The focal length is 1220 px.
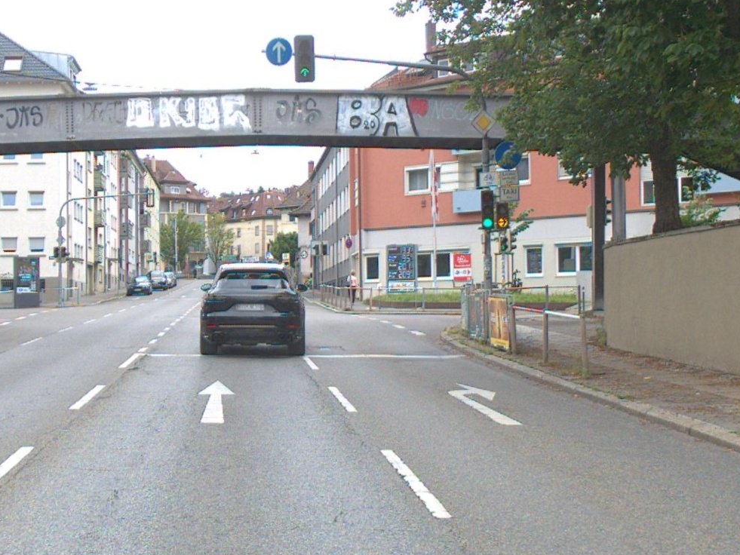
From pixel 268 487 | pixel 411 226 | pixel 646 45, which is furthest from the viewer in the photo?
pixel 411 226

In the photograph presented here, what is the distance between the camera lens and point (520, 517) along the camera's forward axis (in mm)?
7937

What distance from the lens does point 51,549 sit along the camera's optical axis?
266 inches

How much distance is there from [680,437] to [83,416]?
6.09 m

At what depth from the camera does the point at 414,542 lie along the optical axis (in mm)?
7136

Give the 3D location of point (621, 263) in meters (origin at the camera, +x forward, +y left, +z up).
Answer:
(21.64, -4.36, 0.23)

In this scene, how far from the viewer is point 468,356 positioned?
2296 cm

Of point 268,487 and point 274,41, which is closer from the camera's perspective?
point 268,487

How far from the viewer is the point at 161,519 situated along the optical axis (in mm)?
7525

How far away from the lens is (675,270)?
19050 millimetres

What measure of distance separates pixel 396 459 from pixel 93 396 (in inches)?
235

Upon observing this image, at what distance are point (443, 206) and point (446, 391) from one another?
4606 cm

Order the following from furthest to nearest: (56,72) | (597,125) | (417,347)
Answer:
1. (56,72)
2. (417,347)
3. (597,125)

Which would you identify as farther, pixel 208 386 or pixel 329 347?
pixel 329 347

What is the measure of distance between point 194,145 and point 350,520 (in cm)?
2774

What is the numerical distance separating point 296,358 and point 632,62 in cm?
812

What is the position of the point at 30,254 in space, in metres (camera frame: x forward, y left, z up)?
(71.19, 20.19, 1.32)

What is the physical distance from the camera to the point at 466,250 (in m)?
60.9

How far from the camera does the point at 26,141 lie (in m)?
31.8

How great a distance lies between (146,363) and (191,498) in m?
12.6

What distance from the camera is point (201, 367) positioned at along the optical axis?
19.6 m

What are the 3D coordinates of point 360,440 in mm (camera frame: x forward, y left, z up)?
(11309, 86, -1443)

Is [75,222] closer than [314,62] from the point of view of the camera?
No
